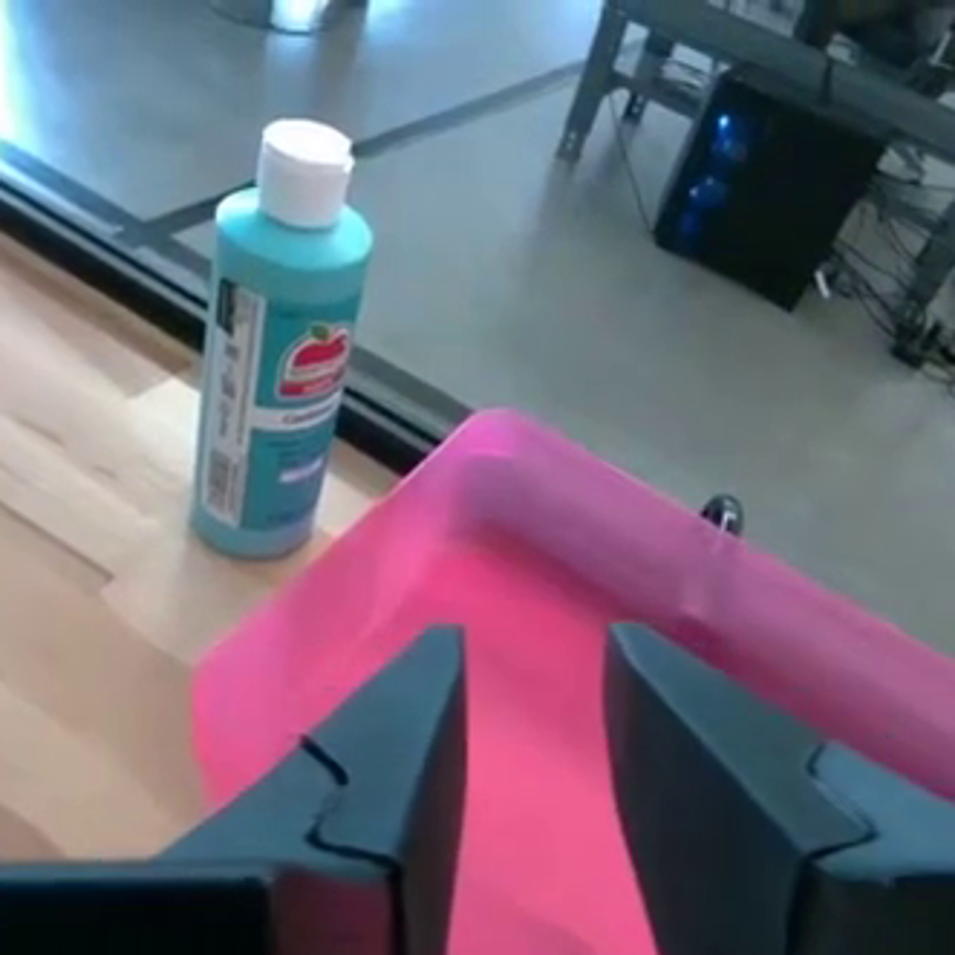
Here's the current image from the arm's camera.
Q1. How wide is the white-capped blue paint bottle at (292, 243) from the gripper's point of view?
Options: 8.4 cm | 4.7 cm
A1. 4.7 cm

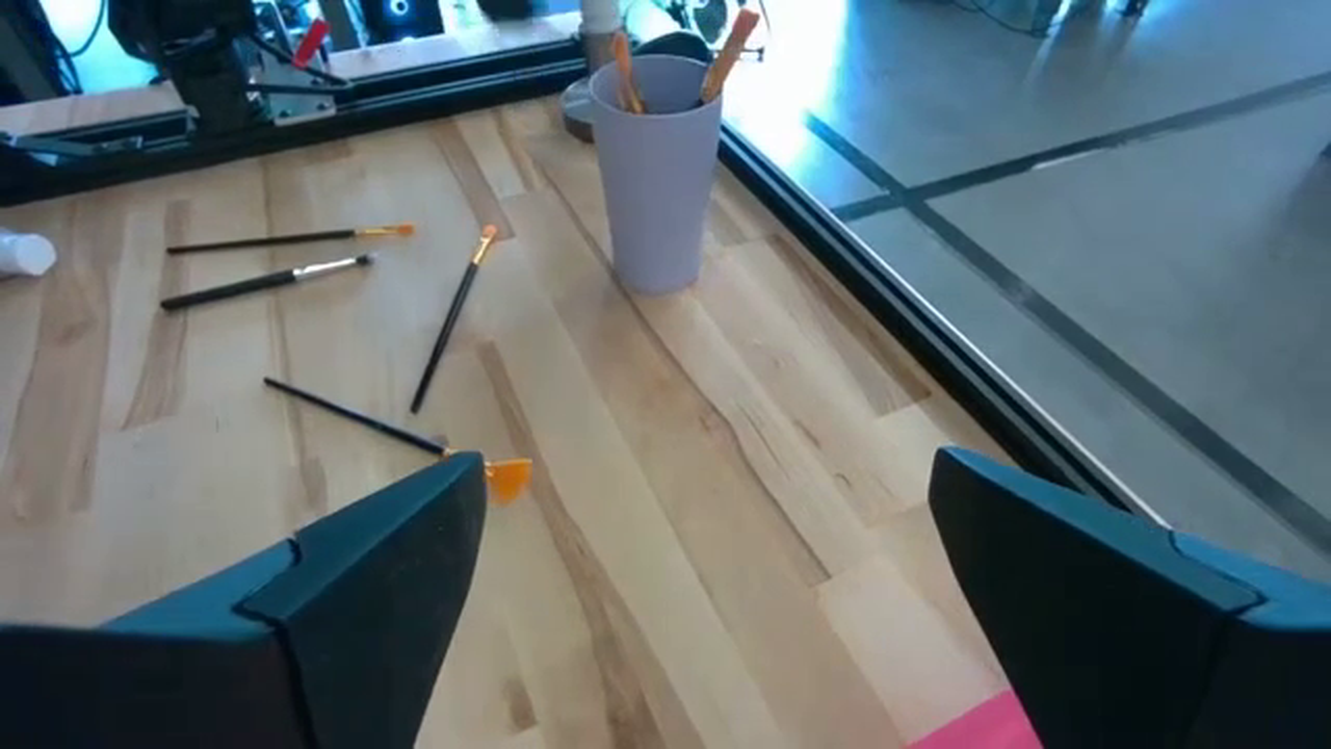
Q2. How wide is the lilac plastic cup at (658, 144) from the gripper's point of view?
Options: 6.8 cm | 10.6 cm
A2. 6.8 cm

